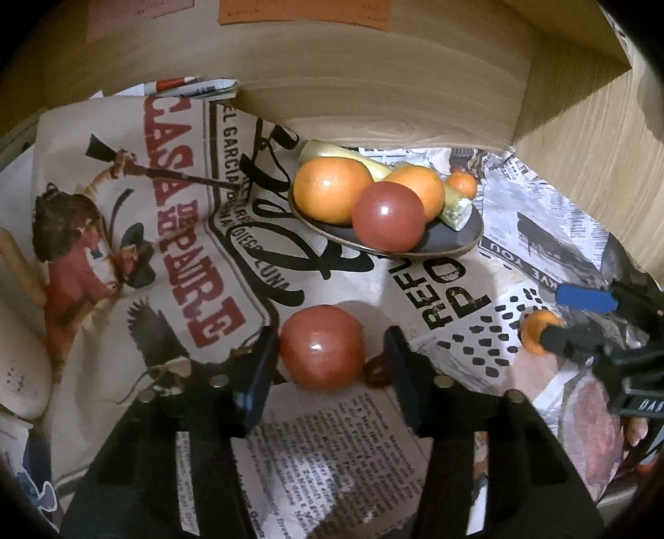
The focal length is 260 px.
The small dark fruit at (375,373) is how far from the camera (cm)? Looks like 13cm.
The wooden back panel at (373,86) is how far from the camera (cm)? Looks like 27cm.
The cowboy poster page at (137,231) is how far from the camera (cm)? Looks like 17cm.
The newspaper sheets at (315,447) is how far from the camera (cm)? Looks like 10cm.
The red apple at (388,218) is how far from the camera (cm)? Looks like 15cm.
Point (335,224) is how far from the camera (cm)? Looks like 20cm.
